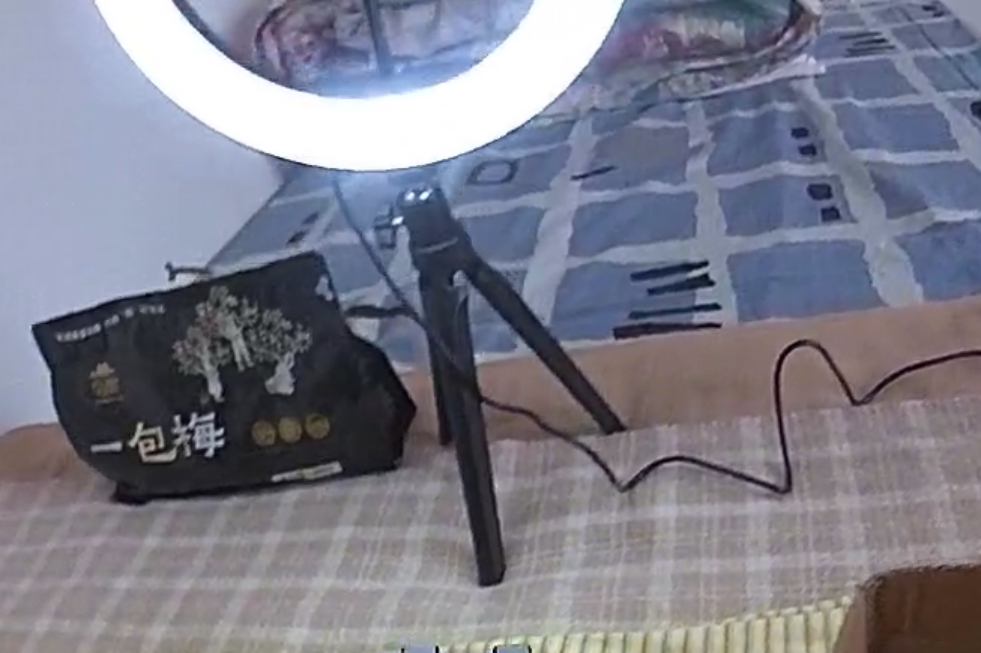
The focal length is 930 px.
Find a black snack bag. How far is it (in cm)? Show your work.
Location: (244, 380)
Endpoints: (201, 280), (253, 489)
Size in pixels = sqrt((253 - 201)**2 + (489 - 280)**2) = 215 px
Real size ~ 13.9 cm
Distance from the camera = focal length * real size / size in pixels = 930 * 13.9 / 215 = 60.1 cm
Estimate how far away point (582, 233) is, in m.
0.82
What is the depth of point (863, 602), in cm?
31.2
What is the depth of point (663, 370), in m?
0.58
